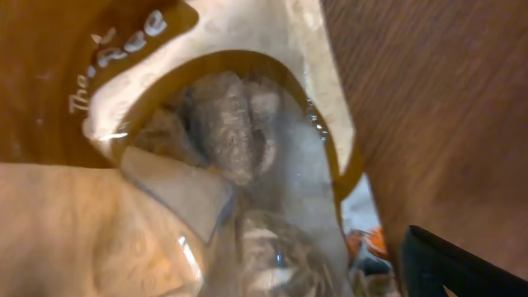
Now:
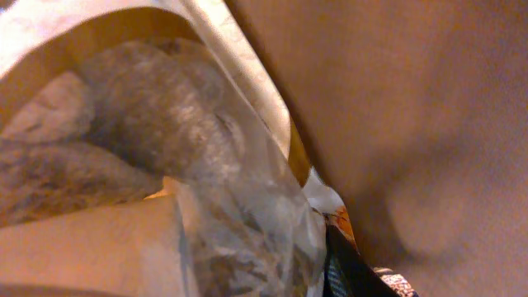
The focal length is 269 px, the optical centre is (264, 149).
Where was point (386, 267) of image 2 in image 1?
out of view
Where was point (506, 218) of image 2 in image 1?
out of view
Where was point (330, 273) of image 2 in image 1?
on the gripper
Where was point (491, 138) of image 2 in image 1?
out of view
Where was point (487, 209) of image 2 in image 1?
out of view
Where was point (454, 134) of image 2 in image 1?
out of view
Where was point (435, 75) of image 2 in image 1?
out of view
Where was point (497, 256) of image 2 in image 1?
out of view
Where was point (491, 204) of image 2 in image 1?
out of view
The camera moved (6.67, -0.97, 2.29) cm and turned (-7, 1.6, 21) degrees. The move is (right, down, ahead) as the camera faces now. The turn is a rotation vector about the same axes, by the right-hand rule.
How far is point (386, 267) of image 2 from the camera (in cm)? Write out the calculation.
Match in image 1: out of view, so can't triangulate
Depth by eye ≈ 11.8 cm
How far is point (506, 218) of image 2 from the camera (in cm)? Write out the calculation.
Match in image 1: out of view, so can't triangulate
Depth by eye ≈ 11.1 cm
